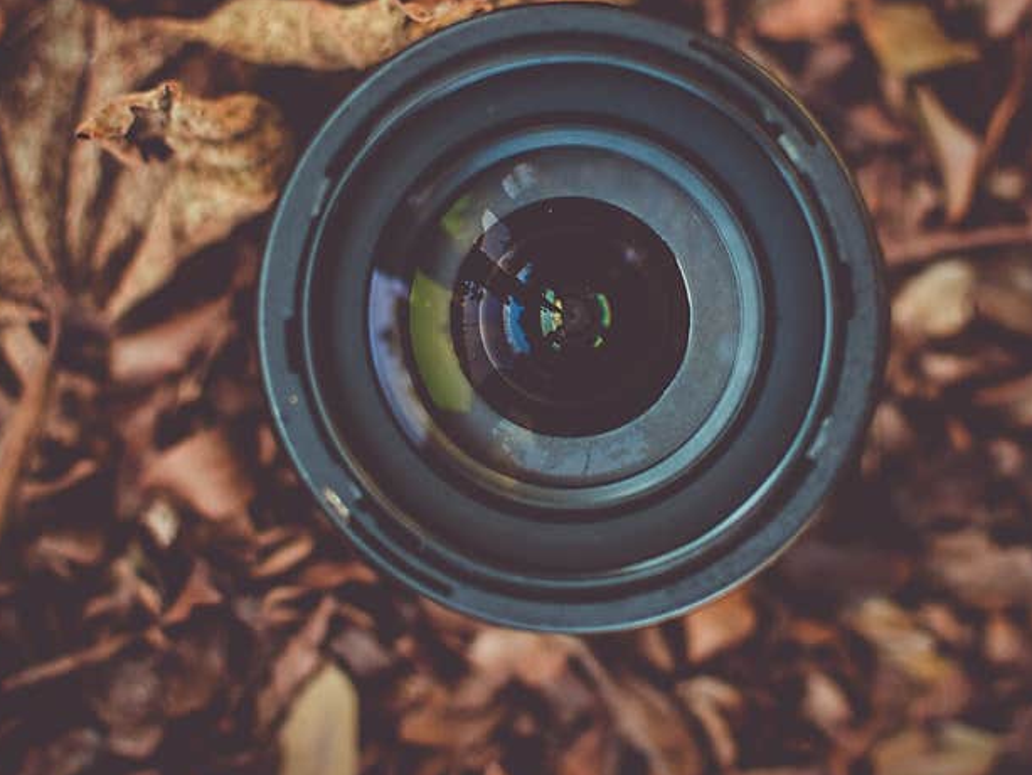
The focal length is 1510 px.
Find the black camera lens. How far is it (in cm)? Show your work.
Position in the image: (573, 319)
Edges: (366, 81), (775, 551)
Size in the image = sqrt((775 - 366)**2 + (551 - 81)**2) = 623 px
Physical size ~ 7.7 cm
Distance from the camera = focal length * physical size / size in the image = 1510 * 7.7 / 623 = 18.7 cm
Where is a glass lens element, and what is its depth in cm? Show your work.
Position in the image: (569, 315)
Edges: (492, 224), (647, 408)
Size in the image = sqrt((647 - 492)**2 + (408 - 224)**2) = 241 px
Physical size ~ 3.0 cm
Distance from the camera = focal length * physical size / size in the image = 1510 * 3.0 / 241 = 18.8 cm
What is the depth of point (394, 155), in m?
0.186
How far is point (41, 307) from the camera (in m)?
0.213
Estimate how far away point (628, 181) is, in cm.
18.9
